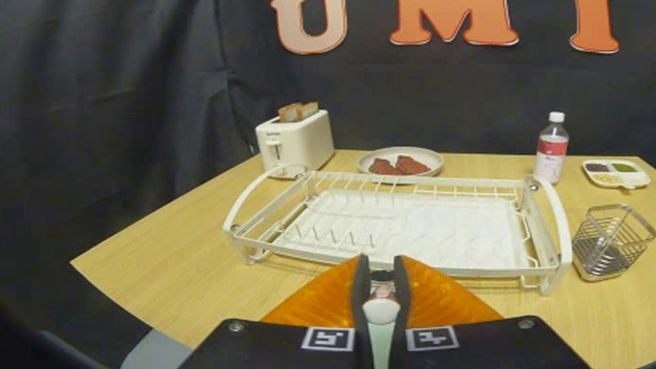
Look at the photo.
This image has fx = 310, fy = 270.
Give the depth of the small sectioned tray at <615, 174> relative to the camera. 452 millimeters
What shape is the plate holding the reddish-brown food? Round and shallow
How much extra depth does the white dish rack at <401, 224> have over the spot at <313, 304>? 376 millimeters
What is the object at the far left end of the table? It is a white toaster with bread in it.
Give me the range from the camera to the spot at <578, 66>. 536 millimeters
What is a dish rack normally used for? It is used to hold washed dishes while they dry.
